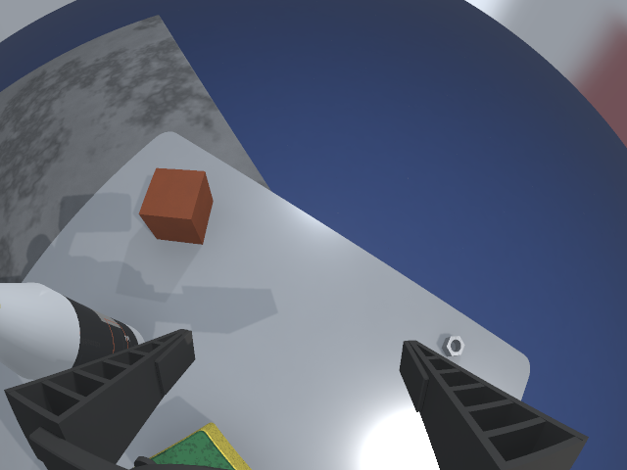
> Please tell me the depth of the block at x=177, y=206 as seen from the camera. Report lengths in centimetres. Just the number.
19.7
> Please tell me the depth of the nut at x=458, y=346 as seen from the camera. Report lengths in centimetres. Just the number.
21.6
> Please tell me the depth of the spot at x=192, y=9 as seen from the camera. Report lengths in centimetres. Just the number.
172.1
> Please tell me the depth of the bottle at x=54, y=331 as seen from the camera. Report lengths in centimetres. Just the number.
8.9
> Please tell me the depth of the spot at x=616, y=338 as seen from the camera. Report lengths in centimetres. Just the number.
95.5
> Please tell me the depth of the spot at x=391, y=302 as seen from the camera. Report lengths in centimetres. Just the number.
23.1
